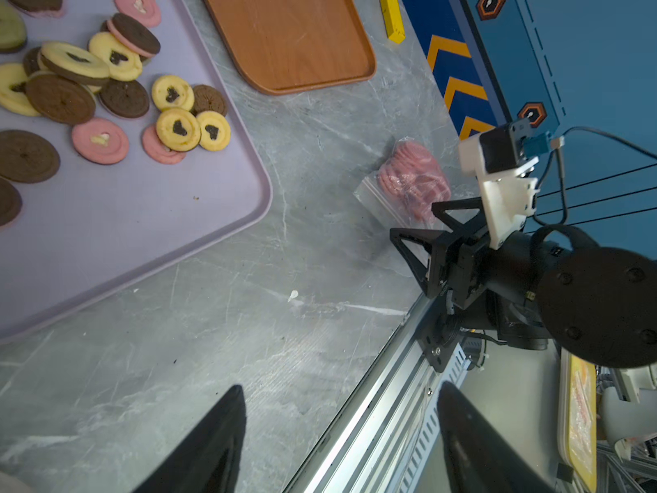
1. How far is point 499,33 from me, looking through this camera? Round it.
approximately 47 cm
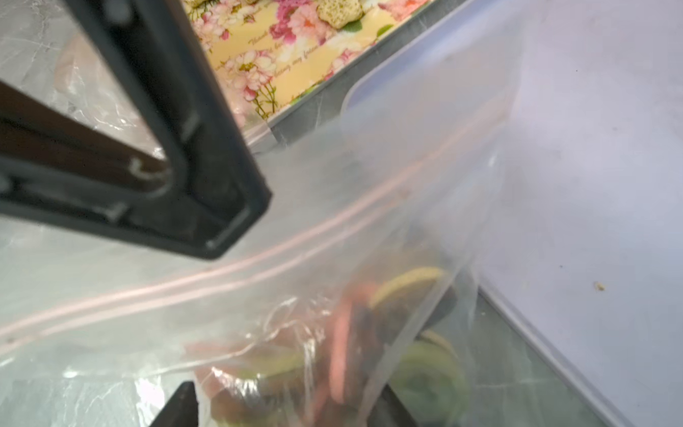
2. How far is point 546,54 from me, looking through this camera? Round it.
approximately 23 cm
